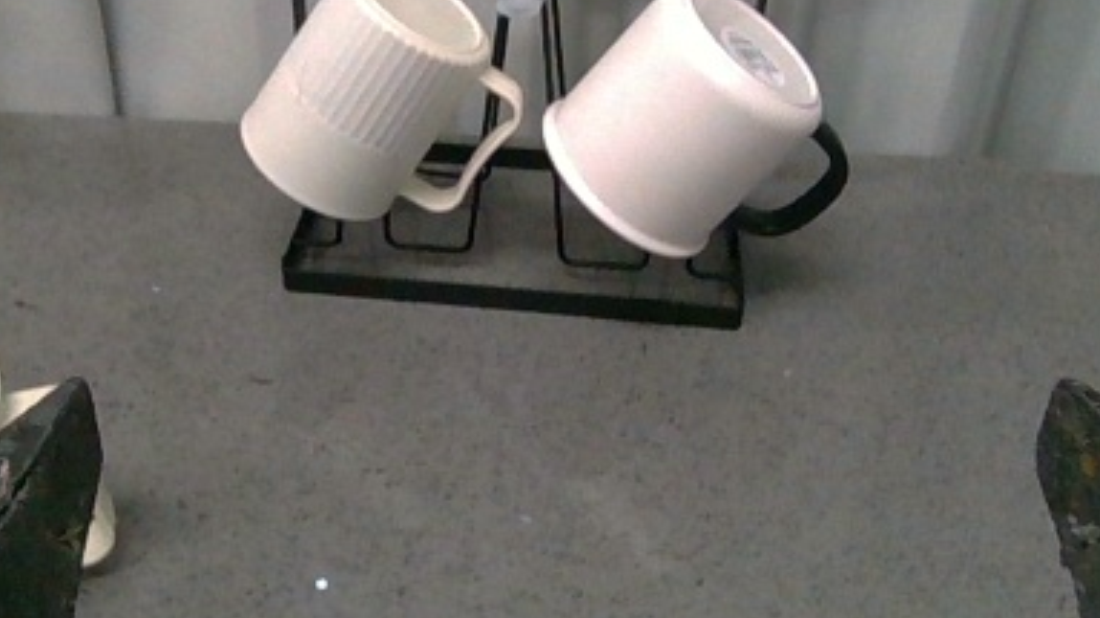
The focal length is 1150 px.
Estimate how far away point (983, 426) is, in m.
0.486
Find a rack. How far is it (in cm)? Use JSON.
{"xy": [518, 251], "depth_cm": 59.1}
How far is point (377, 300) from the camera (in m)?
0.562
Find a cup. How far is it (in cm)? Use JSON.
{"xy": [389, 50], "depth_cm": 47.8}
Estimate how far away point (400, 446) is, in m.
0.478
